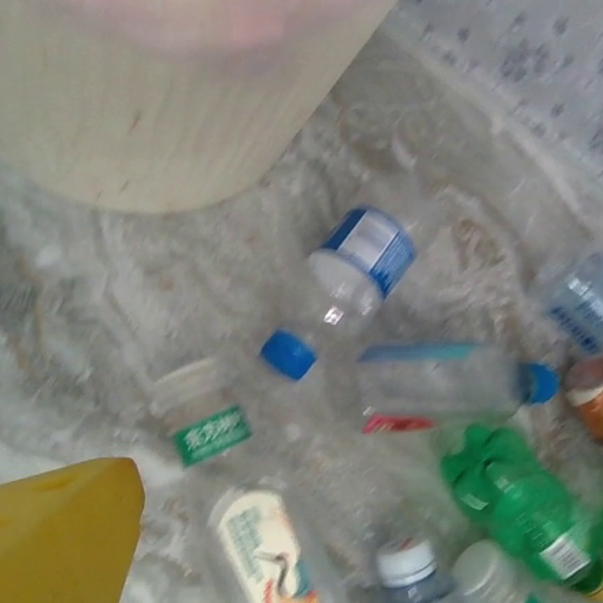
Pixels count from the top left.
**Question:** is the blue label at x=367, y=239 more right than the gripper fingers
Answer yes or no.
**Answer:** no

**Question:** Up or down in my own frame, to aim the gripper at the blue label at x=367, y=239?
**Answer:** down

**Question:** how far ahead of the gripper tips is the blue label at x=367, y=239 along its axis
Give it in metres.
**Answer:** about 0.25 metres

